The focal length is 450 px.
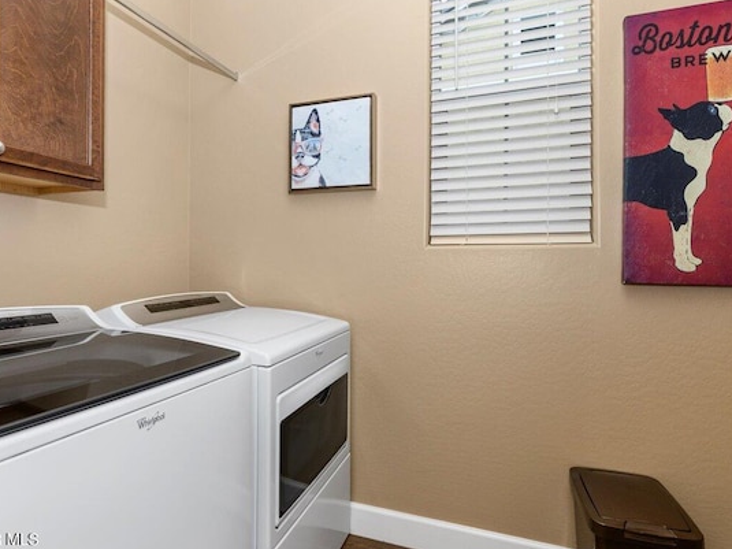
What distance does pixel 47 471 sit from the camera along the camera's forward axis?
2.23 feet

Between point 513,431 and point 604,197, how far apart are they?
0.94 meters

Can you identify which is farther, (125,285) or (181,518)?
(125,285)

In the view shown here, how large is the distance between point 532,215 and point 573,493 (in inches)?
39.3

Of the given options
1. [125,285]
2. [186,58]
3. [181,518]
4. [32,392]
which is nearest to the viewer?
[32,392]

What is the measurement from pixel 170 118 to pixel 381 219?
114cm

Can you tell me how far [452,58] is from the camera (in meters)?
1.84

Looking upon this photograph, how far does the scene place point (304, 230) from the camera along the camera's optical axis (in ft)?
6.63

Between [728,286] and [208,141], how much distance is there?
219cm

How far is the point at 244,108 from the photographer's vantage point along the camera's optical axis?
2.12 m

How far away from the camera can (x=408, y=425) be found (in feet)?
6.25

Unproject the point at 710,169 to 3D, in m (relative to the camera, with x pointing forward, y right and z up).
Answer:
(1.55, 1.13, 0.35)

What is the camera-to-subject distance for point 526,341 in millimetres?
1762

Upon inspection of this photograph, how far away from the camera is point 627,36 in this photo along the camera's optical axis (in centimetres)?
163

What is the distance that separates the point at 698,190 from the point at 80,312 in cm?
207

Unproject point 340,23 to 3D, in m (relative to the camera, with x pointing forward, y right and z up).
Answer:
(1.96, -0.12, 1.09)

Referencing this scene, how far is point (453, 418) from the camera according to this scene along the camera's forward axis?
185 cm

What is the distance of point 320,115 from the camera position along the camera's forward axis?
1965 mm

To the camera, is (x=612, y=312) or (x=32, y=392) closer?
(x=32, y=392)

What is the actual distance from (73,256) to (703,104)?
227 cm

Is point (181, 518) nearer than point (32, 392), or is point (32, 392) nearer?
point (32, 392)

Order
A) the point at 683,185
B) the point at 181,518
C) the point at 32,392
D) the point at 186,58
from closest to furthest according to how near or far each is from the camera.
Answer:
1. the point at 32,392
2. the point at 181,518
3. the point at 683,185
4. the point at 186,58

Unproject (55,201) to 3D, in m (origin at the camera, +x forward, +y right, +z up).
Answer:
(1.56, -1.12, 0.26)
